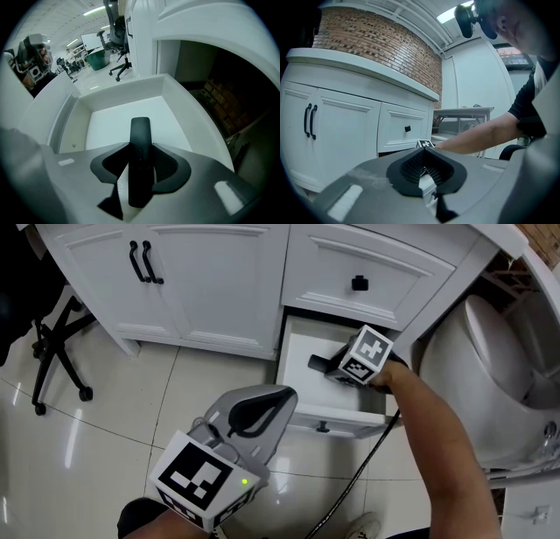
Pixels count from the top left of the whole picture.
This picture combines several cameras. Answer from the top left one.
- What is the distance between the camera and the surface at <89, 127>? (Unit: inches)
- 5.4 in
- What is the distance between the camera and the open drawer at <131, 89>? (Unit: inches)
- 5.8 in
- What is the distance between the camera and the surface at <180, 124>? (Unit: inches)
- 4.7 in
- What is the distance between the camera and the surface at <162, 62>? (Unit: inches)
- 5.3 in
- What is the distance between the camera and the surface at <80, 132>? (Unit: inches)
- 4.4 in
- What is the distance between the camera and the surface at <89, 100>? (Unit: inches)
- 5.4 in
